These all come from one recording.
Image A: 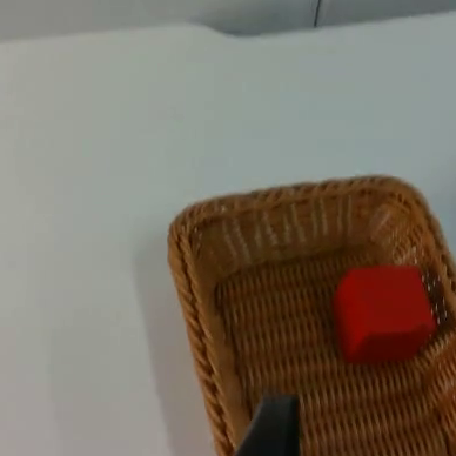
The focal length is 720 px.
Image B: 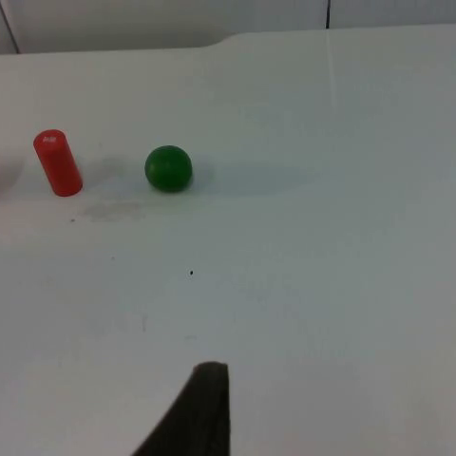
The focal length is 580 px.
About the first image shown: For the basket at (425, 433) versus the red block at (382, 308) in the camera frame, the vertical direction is down.
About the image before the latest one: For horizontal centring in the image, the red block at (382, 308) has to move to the left.
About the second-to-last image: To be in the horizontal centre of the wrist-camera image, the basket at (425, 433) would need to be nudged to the left.
